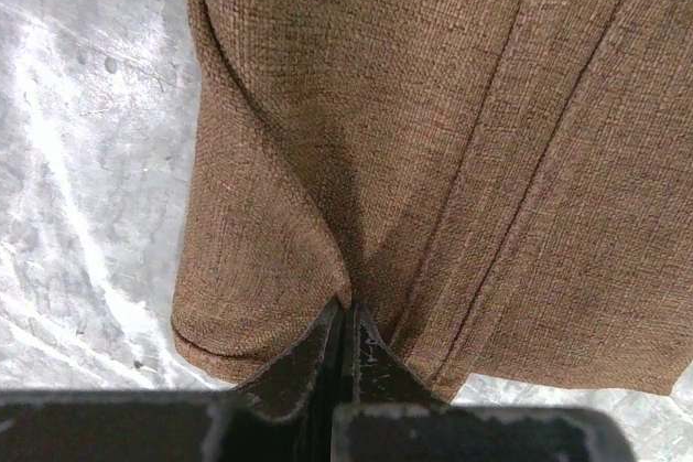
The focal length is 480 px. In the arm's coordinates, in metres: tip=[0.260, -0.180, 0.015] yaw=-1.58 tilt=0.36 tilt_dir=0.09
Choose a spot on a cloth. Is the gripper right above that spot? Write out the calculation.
Cloth: at (519, 162)
Going straight down, the gripper lands at: (348, 309)
Gap right in the picture ≈ 0.045 m
Gap up in the picture ≈ 0.050 m
Picture right, in the arm's axes = (cos(yaw), sin(yaw)) = (cos(-1.58), sin(-1.58)) = (-0.009, -1.000)
Picture up, in the arm's axes = (-sin(yaw), cos(yaw)) = (1.000, -0.009)
Move = gap right × picture right + gap up × picture up = 0.045 × (-0.009, -1.000) + 0.050 × (1.000, -0.009) = (0.050, -0.045) m
Target = tip + move = (0.260, -0.180) + (0.050, -0.045) = (0.310, -0.225) m
Distance to move = √(0.050² + (-0.045)²) = 0.067 m
Lined up (within 0.02 m)? 0.067 ≥ 0.02, so no
